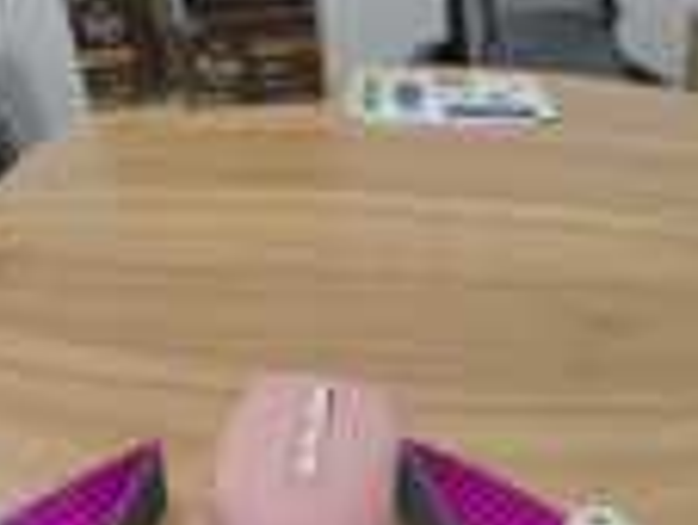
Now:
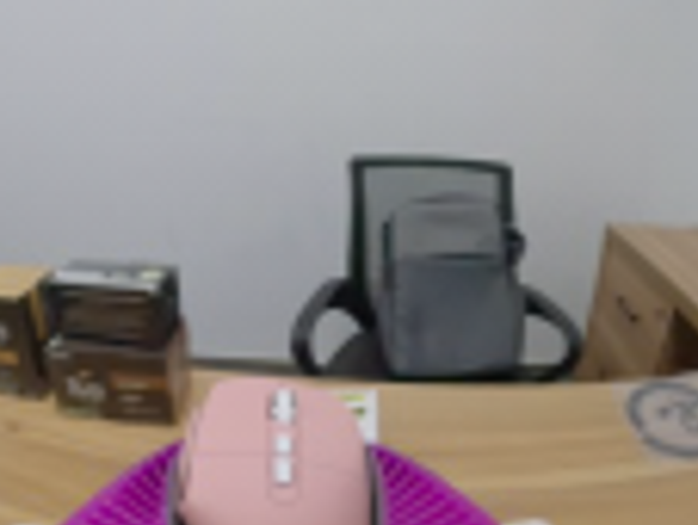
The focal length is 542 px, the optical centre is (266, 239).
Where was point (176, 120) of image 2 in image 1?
out of view
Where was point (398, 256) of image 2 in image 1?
[499, 10]
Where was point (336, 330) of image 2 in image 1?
hidden
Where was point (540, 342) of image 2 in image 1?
hidden
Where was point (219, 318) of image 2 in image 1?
hidden
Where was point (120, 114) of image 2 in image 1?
out of view
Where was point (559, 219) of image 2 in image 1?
[640, 11]
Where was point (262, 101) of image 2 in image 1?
out of view
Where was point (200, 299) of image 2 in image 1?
hidden
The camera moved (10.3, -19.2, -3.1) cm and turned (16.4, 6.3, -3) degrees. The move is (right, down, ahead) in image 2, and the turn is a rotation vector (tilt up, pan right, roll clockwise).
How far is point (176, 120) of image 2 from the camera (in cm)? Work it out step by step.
In image 1: out of view, so can't triangulate
Depth ≈ 174.1 cm
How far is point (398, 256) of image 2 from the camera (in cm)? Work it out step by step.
In image 1: (499, 10)
Lens distortion: too large to triangulate
Depth ≈ 117.6 cm
